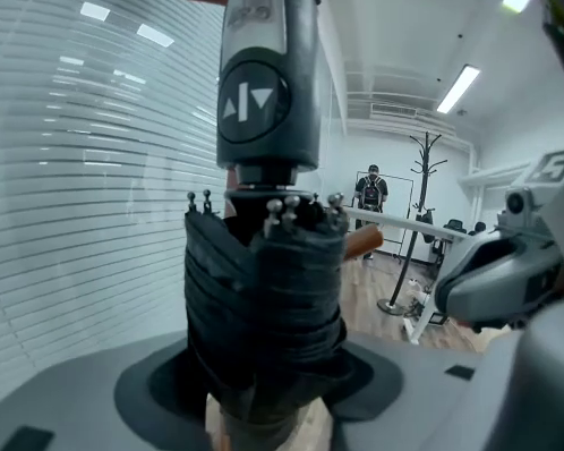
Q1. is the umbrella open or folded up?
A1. folded up

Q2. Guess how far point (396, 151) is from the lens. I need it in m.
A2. 2.99

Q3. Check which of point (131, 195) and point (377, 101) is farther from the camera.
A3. point (377, 101)

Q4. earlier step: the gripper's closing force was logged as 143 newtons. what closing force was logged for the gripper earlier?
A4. the gripper's closing force was logged as 143 newtons.

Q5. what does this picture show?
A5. a close-up wrist camera view of a black folding umbrella in a white room with blinds, a coat stand and a person in the background.

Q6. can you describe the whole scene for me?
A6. a black umbrella is right in front of the camera, with its dark handle at the top and its metal rib tips showing. behind it is a bright room with white blinds on the left, a wood-look floor, a white table and a black coat stand. someone in dark clothes and a cap is standing at the back, and part of a grey robotic-looking device is on the right.

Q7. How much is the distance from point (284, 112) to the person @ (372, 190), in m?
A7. 3.31

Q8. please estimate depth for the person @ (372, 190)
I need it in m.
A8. 2.91

